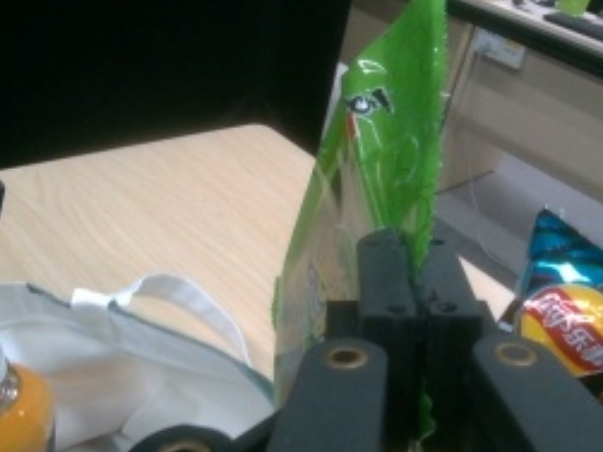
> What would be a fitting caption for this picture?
A robotic gripper picks up a snack-style packet at a wooden table.
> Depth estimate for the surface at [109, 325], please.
309 mm.
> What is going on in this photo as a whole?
A dark gripper is holding a shiny green packet above a light wood-topped table. A pale bag with a looped handle lies at the lower left, with something orange beside it, and a blue packet with a yellow and red label is on the right. Another desk can be seen in the background.
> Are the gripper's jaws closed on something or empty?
They are closed on something.
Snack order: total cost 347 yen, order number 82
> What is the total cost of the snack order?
The total cost is 347 yen.
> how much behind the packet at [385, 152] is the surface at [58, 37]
1154 mm.
